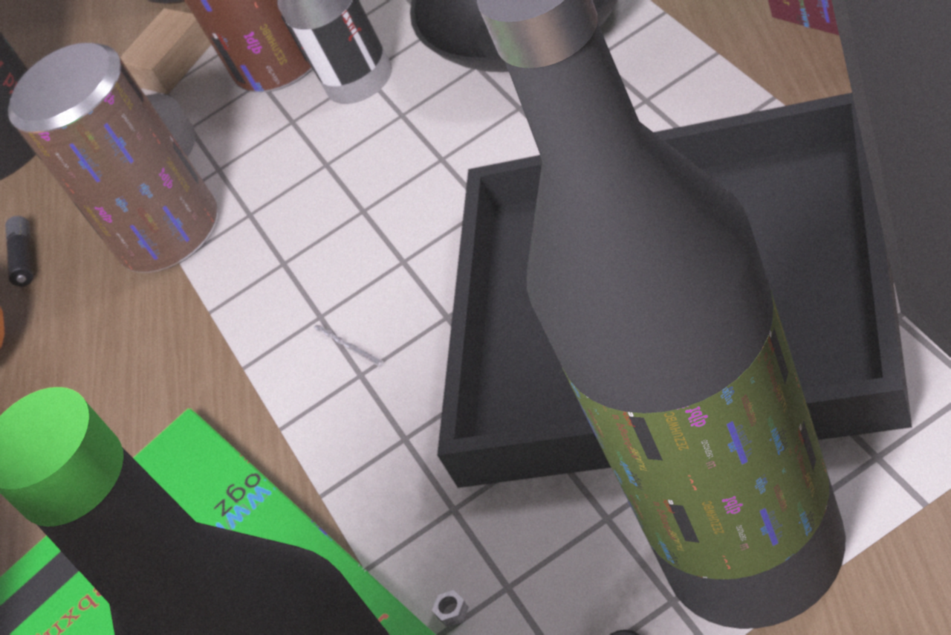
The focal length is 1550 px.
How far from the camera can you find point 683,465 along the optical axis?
0.533 meters

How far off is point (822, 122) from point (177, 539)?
1.485 feet

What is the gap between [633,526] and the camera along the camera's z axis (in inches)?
26.26

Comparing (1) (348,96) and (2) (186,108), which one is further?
(2) (186,108)

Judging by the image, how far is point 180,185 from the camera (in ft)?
2.807

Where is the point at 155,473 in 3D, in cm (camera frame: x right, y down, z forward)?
(-15.9, 7.7, 76.9)

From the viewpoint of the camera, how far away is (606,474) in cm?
68.9

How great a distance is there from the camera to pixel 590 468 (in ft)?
2.270

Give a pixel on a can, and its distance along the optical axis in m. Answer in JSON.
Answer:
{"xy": [114, 156], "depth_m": 0.817}

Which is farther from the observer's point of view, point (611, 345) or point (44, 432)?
point (611, 345)

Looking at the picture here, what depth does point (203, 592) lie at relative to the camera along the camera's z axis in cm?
41.6

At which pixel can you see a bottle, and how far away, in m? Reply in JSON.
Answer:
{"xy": [668, 334], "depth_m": 0.482}

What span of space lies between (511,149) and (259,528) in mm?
256

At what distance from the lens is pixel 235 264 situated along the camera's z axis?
0.865 metres

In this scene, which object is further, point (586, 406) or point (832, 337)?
point (832, 337)

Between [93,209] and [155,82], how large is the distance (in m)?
0.170

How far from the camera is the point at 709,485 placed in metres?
0.542

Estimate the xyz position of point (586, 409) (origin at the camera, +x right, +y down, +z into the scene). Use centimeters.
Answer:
(3.9, 3.2, 53.8)

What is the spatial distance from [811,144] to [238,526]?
33.4 centimetres
